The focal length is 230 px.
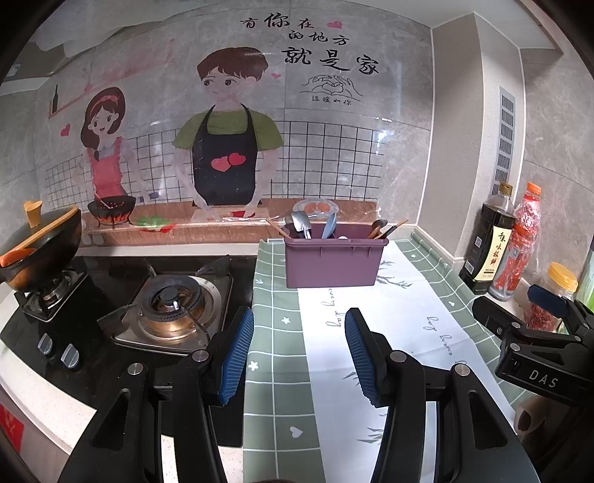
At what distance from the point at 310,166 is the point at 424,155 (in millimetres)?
328

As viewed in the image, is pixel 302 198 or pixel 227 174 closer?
pixel 227 174

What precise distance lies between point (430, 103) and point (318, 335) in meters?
0.639

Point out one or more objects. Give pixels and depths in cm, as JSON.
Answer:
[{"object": "stove", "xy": [167, 308], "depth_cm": 32.6}]

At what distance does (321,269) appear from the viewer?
42.3cm

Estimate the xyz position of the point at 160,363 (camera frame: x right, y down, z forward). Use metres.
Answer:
(-0.198, 0.161, 0.256)

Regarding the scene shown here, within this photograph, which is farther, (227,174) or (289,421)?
(227,174)

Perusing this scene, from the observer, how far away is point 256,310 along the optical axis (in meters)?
0.365

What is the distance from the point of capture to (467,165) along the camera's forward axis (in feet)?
1.256

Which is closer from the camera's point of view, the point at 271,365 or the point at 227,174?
the point at 271,365

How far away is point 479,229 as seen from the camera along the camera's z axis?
0.386 metres

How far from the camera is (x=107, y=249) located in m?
0.535

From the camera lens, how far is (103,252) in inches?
20.41

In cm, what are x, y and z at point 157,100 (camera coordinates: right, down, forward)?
(-35.0, -37.7, 39.5)

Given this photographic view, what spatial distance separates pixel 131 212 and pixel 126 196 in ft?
0.172

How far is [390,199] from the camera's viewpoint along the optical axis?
0.586 meters

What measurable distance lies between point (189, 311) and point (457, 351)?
1.468ft

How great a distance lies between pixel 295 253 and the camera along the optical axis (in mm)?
403
